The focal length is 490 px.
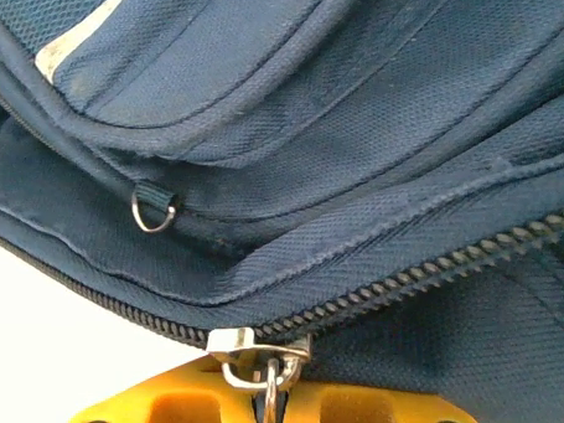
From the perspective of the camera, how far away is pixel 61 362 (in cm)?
18.9

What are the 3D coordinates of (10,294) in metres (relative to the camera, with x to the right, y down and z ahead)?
(-0.117, 0.036, 0.208)

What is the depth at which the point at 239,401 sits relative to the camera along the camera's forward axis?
71 millimetres

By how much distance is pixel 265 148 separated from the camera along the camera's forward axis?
0.105 metres

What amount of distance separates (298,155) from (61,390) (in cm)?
14.4

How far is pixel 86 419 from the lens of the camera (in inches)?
2.55

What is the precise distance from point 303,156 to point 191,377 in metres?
0.050

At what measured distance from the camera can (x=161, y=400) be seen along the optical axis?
0.071 metres

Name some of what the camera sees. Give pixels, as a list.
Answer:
- slider (244, 342)
- small metal ring (153, 209)
- main zip (472, 248)

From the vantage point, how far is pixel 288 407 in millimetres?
69

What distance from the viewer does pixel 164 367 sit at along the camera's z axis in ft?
0.555

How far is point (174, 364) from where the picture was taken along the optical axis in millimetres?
168

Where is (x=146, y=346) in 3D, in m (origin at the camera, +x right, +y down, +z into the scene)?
(-0.048, 0.048, 0.174)
